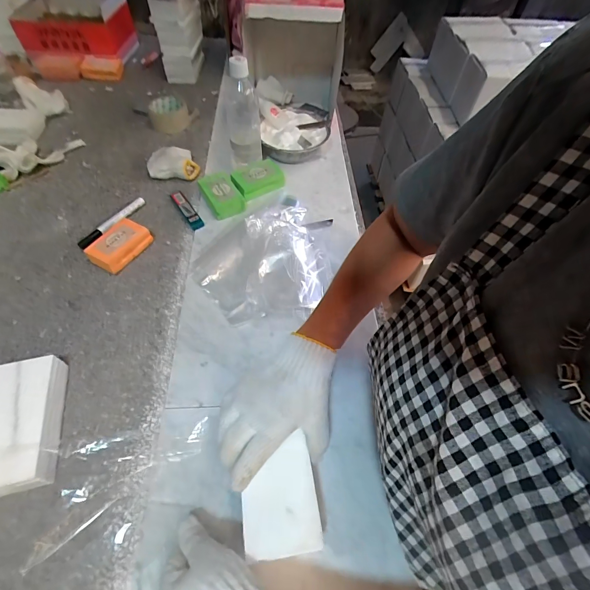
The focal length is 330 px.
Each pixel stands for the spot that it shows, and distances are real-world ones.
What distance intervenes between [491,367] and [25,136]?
3.250ft

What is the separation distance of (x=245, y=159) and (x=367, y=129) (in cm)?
202.1

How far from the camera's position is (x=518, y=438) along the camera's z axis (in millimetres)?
170

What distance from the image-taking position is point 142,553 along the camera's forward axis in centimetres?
35.6

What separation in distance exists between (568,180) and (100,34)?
1192 mm

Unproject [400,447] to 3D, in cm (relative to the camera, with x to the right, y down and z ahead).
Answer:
(7.4, 10.8, 23.5)

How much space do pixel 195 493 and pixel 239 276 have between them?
1.004 ft

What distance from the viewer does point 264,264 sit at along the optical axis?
52.3cm

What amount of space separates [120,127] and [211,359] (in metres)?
0.683

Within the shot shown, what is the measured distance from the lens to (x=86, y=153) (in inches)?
30.09

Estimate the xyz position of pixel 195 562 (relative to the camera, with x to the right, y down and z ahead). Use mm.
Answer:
(-89, 239, 299)

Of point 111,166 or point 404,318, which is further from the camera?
point 111,166

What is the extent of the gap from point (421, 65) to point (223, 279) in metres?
1.511

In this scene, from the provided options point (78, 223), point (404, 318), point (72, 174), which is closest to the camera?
point (404, 318)

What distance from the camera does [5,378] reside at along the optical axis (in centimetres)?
42.9

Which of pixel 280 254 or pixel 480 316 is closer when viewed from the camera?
pixel 480 316

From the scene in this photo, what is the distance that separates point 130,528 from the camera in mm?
375

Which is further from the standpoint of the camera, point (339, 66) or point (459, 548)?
point (339, 66)

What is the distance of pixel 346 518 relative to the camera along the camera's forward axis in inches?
14.92

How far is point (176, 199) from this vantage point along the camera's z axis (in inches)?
26.09

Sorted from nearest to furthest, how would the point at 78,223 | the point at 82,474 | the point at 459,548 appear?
the point at 459,548, the point at 82,474, the point at 78,223

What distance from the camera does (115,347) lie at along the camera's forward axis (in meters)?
0.496

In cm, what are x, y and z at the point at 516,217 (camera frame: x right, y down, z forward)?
(12.7, -4.4, 19.2)
